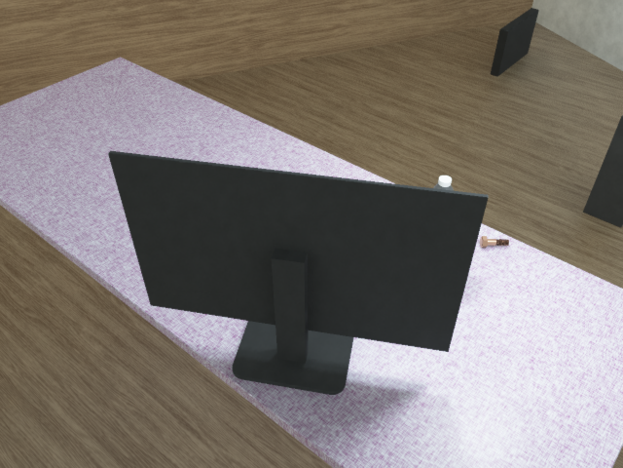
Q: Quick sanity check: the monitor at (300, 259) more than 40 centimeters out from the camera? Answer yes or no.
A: yes
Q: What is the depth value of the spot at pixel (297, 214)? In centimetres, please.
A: It's 90.3 centimeters away.
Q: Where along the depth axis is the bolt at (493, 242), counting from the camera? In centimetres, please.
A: Roughly 135.7 centimeters from the viewpoint.
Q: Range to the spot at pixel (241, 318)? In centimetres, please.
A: Around 110.3 centimeters.
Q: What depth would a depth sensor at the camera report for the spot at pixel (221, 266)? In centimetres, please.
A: It's roughly 101.7 centimeters from the lens.
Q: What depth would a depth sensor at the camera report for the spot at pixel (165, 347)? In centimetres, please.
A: 198.9 centimeters, roughly.
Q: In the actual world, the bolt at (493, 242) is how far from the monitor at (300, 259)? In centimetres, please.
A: Around 61.1 centimeters.
